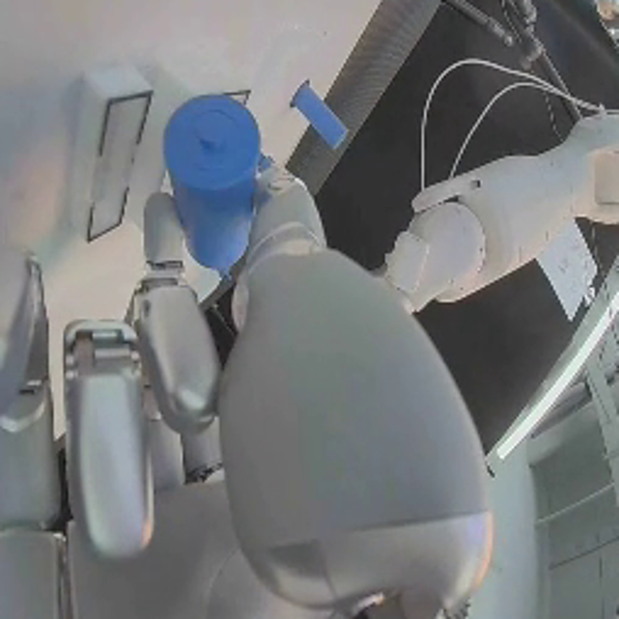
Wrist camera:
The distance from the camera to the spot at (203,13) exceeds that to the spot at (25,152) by 3 centimeters.
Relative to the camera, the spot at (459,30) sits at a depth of 59 centimeters.
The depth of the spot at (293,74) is 20 centimeters.
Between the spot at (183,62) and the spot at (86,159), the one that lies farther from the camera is the spot at (183,62).
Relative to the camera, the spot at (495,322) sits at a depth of 104 centimeters.
